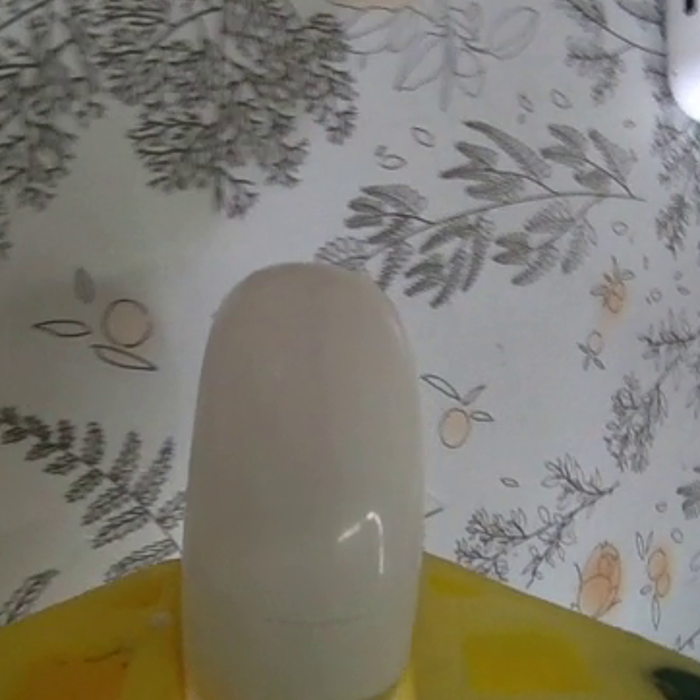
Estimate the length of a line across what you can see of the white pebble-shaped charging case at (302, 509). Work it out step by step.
Real span ≈ 2.1 cm
Edges: (188, 501), (425, 518)
Span in pixels = √((425 − 188)² + (518 − 501)²) = 238 px
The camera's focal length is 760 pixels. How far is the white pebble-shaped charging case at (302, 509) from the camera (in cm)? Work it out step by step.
Depth = focal length × real span / span in pixels = 760 × 2.1 / 238 = 6.7 cm
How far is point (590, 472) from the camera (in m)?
0.179
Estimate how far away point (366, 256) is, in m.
0.139
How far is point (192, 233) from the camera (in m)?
0.118
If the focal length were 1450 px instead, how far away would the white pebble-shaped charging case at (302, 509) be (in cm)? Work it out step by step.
Depth = focal length × real span / span in pixels = 1450 × 2.1 / 238 = 12.8 cm
